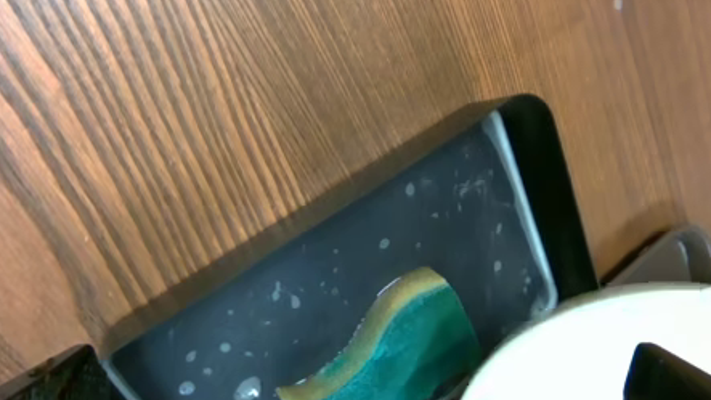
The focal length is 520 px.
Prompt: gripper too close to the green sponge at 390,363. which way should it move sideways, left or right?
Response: left

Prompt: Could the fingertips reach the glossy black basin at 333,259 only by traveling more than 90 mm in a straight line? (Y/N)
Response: Y.

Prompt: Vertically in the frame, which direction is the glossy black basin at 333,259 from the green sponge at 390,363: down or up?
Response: up

